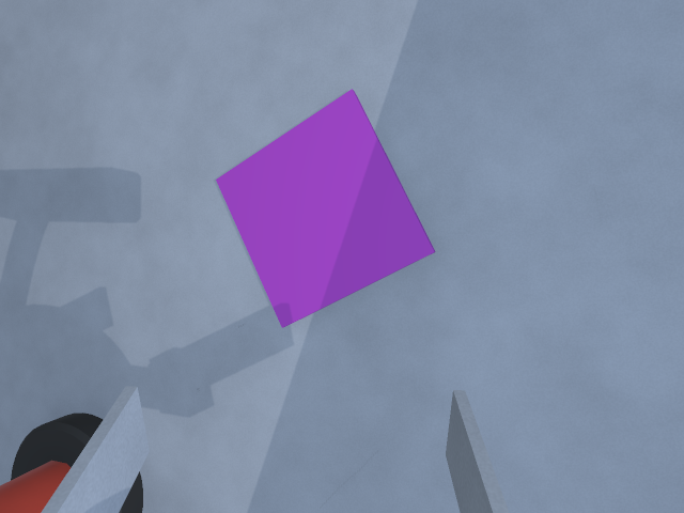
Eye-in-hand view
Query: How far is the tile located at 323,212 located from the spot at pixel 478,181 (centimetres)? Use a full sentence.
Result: As the crow flies, the tile located at 323,212 to the spot at pixel 478,181 is 7.5 centimetres.
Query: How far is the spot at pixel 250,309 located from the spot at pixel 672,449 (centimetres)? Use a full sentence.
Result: As the crow flies, the spot at pixel 250,309 to the spot at pixel 672,449 is 20.0 centimetres.
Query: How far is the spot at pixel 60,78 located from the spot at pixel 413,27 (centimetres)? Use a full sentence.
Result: As the crow flies, the spot at pixel 60,78 to the spot at pixel 413,27 is 22.5 centimetres.
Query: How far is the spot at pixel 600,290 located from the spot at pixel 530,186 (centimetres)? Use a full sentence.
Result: As the crow flies, the spot at pixel 600,290 to the spot at pixel 530,186 is 5.2 centimetres.
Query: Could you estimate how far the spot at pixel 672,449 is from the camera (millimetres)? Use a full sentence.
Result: The estimated depth of the spot at pixel 672,449 from the camera is 191 millimetres.
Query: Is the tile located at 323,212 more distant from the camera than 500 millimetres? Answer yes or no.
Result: no
